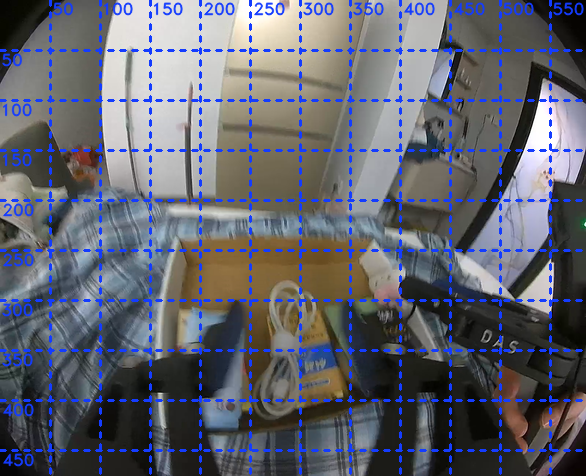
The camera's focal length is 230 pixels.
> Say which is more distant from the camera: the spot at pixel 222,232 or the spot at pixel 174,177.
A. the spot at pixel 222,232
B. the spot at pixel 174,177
B
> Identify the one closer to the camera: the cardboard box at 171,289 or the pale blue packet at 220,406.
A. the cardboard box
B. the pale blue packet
B
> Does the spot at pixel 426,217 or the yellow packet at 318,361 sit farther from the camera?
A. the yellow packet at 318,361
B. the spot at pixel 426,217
B
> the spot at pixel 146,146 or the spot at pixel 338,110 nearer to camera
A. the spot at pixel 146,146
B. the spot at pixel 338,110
B
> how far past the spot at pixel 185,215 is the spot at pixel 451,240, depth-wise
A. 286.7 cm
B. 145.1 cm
B
